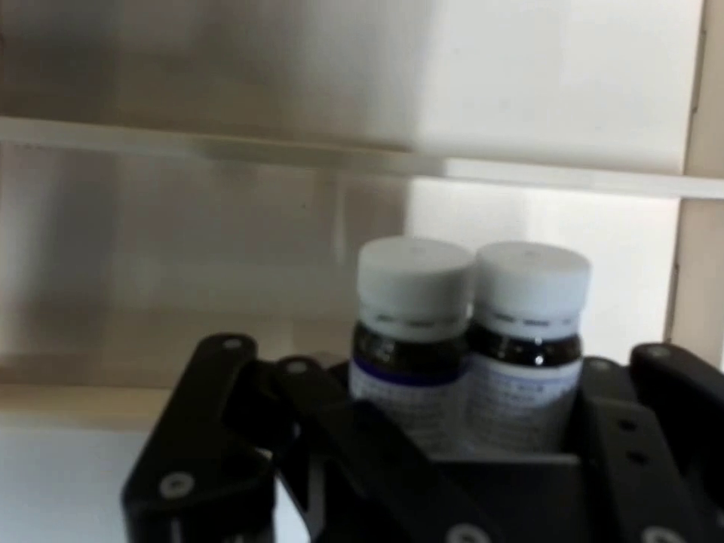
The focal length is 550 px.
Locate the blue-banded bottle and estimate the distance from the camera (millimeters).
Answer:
[412,324], 109 millimeters

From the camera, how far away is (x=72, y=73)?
17.6 cm

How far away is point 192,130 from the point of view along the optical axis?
0.600 feet

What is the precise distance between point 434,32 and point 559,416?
14.2 cm

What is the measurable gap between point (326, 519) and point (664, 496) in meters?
0.05

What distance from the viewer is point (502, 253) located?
4.76 inches

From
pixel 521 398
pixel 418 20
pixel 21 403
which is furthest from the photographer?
pixel 418 20

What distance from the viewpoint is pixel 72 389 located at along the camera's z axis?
7.16 inches

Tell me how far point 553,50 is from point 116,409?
193mm

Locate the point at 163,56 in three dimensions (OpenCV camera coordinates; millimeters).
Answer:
(-66, -71, 180)

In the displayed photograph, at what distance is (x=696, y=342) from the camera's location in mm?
202

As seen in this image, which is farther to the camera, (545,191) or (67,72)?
(545,191)

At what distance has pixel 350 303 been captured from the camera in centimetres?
19.2

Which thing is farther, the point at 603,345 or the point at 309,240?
the point at 603,345

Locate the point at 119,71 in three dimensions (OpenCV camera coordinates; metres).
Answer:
(-0.080, -0.066, 0.178)

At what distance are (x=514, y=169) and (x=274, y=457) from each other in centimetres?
12.8

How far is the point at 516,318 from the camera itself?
11.3 cm

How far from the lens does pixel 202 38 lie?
7.14 inches
